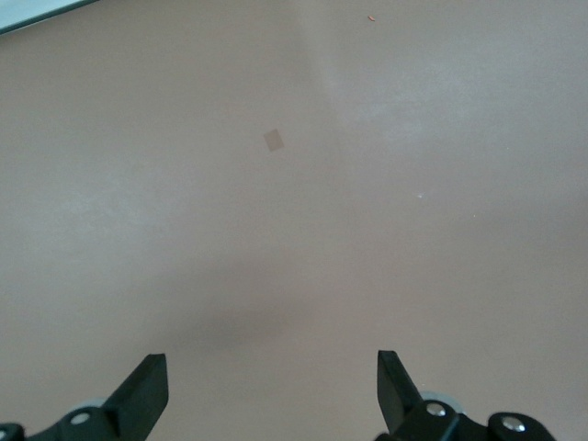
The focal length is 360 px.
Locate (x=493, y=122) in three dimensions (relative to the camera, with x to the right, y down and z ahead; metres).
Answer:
(0.300, -0.155, 0.538)

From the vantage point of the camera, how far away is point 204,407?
617 millimetres

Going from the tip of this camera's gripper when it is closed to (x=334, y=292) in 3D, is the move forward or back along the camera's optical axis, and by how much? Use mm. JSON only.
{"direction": "forward", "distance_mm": 417}

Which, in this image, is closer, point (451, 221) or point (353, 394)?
point (451, 221)

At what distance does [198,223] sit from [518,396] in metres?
0.602

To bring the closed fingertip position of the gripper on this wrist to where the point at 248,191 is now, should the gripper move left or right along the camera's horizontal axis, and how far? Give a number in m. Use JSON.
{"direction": "left", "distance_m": 0.067}

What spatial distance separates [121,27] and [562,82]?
0.674 metres

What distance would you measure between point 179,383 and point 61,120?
479 millimetres

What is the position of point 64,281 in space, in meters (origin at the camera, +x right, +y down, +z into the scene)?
(-0.395, 0.097, 0.600)

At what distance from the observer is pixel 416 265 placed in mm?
570

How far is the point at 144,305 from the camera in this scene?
0.599 m

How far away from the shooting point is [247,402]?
24.11 inches

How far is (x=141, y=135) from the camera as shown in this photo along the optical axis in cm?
56.4

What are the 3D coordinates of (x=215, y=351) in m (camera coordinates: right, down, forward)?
(-0.138, 0.216, 0.604)

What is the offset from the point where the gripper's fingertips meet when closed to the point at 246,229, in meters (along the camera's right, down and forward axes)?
(-0.070, -0.055, 0.411)

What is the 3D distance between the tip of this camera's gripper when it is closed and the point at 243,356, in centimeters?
47.4

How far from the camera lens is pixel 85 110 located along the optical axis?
0.564 m

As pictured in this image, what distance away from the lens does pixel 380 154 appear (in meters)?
0.551

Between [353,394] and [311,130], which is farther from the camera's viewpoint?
[353,394]

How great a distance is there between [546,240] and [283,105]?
1.519 feet

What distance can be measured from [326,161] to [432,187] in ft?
0.557

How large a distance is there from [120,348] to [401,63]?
655 millimetres

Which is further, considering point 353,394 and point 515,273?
point 353,394

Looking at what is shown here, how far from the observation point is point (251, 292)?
58.8 centimetres

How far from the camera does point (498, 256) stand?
56.2cm
